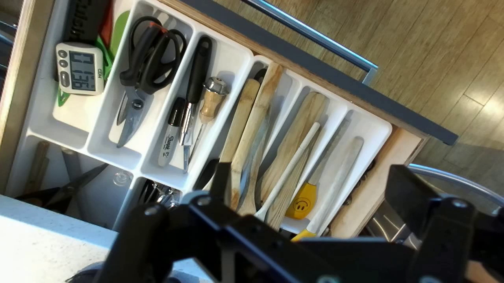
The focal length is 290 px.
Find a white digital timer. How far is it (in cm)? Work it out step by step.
Pixel: (80, 68)
Endpoints: (79, 43), (80, 95)
Size in pixels = √((80 − 79)² + (95 − 43)²) = 52 px
Real size ≈ 8.3 cm
Distance = focal length × real size / size in pixels = 290 × 8.3 / 52 = 46.3 cm
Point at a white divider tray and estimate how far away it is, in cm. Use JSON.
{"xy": [79, 125], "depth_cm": 51.7}
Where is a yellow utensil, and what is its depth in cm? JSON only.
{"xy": [301, 202], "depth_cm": 60.2}
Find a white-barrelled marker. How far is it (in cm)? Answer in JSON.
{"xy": [169, 135], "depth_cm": 52.4}
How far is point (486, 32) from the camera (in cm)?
139.6
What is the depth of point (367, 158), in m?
0.56
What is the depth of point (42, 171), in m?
0.54
